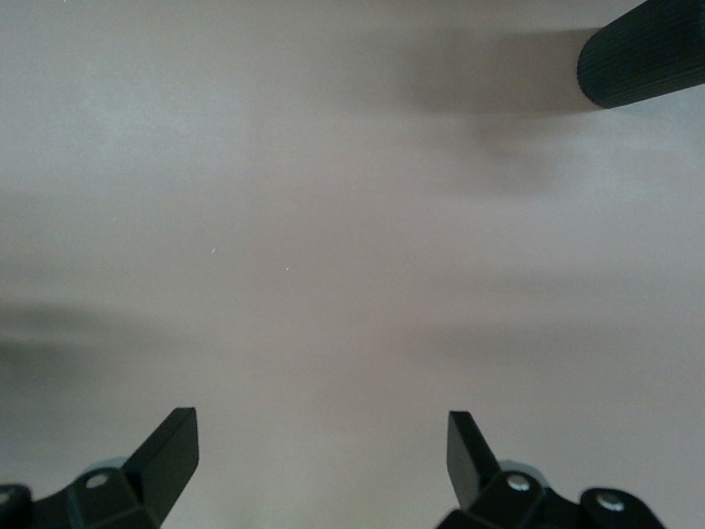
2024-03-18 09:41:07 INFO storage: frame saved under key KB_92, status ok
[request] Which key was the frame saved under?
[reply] The frame was saved under key KB_92.
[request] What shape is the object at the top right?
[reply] Roughly cylindrical
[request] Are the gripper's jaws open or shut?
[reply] The gripper's jaws are open, with a wide gap between them.
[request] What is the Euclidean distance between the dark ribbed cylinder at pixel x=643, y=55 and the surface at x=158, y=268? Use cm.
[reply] about 59.3 cm
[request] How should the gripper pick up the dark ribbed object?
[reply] Move toward the upper right to bring it fully into view, then close the jaws gently across its sides.
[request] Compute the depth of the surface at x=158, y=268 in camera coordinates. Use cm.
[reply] about 56.2 cm
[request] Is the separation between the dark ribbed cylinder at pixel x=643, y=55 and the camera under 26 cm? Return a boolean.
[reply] false
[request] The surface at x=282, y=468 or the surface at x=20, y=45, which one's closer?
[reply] the surface at x=20, y=45
